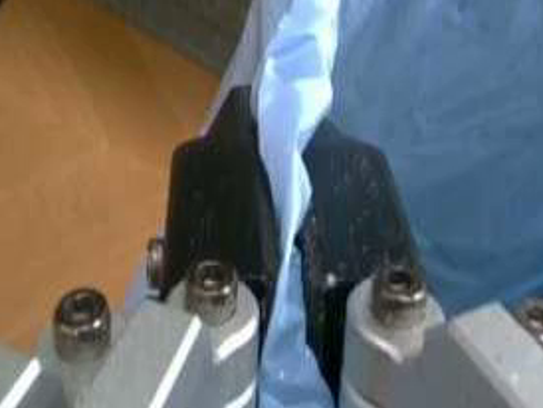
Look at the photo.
The z-distance from the camera to the spot at pixel column 153, row 129 is 39.5 in.
In camera coordinates, the spot at pixel column 113, row 74 has a depth of 39.5 in.
The estimated depth of the spot at pixel column 183, row 48 from the camera is 42.8 in.
The depth of the spot at pixel column 92, row 82 is 38.3 in.
From the lens, the spot at pixel column 92, row 6 is about 40.6 in away.
The spot at pixel column 28, row 14 is at a depth of 37.6 in.
